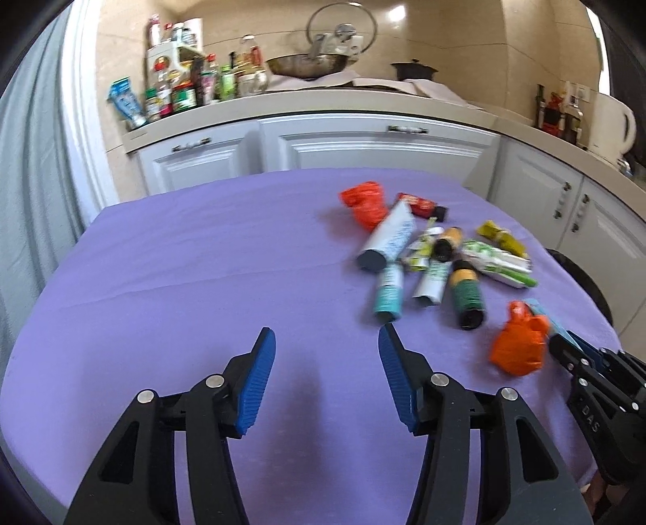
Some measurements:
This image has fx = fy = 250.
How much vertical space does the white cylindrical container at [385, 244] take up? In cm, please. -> 3
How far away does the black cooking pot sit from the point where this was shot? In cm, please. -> 69
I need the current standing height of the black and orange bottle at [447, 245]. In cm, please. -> 3
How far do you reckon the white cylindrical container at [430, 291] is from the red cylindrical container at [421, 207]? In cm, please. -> 16
